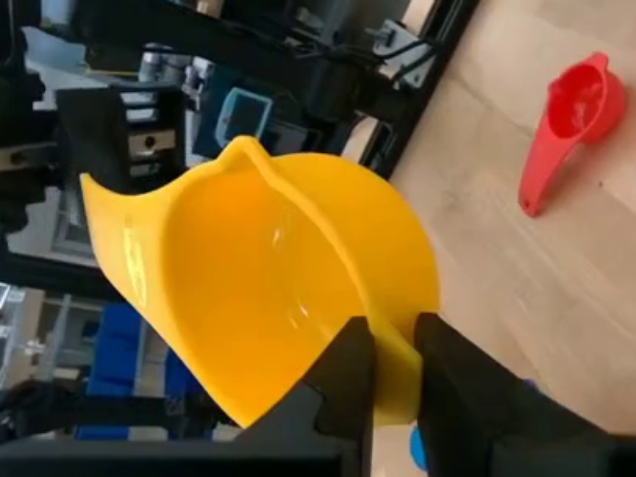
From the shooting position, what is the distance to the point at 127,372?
11.868ft

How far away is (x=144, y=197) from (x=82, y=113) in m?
0.103

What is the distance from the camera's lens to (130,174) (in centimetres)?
25.2

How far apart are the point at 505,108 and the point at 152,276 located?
1.479ft

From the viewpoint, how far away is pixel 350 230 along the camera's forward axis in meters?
0.100

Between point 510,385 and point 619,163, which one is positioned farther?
point 619,163

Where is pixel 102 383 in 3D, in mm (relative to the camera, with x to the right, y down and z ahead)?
(-1482, 1003, 3492)

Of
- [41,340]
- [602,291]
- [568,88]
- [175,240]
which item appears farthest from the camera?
[41,340]

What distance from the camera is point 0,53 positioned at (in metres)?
0.220

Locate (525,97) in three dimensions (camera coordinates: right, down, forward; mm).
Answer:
(198, -134, 476)

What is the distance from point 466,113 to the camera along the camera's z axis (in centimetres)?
55.8

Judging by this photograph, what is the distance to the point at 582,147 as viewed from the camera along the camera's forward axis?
0.400 meters

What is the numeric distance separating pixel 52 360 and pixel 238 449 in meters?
4.221

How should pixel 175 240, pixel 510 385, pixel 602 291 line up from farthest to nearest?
pixel 602 291, pixel 175 240, pixel 510 385

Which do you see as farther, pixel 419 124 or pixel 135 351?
pixel 135 351

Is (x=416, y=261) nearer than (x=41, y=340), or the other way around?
(x=416, y=261)

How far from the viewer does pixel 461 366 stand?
78mm

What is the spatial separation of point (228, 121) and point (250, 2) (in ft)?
4.598

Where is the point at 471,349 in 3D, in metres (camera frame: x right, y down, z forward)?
(0.026, 0.019, 0.084)

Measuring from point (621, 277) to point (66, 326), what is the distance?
4199mm

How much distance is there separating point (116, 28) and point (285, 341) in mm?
491

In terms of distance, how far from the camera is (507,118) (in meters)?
0.493

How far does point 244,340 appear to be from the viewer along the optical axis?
5.50 inches
